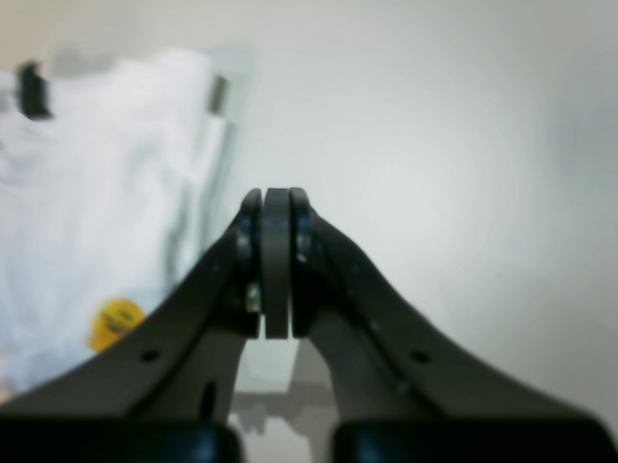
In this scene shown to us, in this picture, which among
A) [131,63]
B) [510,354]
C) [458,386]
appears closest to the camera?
[458,386]

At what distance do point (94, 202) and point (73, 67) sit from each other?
112 mm

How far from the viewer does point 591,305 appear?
0.563ft

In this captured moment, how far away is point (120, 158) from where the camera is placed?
0.241 m

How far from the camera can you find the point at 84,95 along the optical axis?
25.6cm

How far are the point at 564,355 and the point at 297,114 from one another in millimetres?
193

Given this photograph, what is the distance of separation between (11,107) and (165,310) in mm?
307

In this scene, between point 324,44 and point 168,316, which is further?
point 324,44

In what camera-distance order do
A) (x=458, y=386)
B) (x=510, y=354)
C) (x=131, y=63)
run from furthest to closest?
(x=131, y=63) > (x=510, y=354) > (x=458, y=386)

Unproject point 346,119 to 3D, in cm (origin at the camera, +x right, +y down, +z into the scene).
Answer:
(2.2, -6.6, 21.0)

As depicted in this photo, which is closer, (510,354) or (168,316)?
(168,316)

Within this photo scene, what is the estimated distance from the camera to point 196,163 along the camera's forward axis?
0.230 m

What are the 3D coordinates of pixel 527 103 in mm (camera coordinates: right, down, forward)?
(115, -67, 185)

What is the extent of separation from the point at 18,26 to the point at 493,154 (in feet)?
1.220

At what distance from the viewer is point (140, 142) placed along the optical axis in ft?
0.784

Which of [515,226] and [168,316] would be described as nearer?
[168,316]

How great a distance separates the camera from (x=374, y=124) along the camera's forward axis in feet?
0.674

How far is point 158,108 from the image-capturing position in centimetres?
24.0

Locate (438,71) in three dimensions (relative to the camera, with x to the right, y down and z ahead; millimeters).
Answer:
(72, -90, 199)

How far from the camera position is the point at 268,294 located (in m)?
0.095

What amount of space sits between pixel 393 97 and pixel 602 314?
15.4 cm

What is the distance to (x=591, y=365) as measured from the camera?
169 mm

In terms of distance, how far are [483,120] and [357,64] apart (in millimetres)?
79
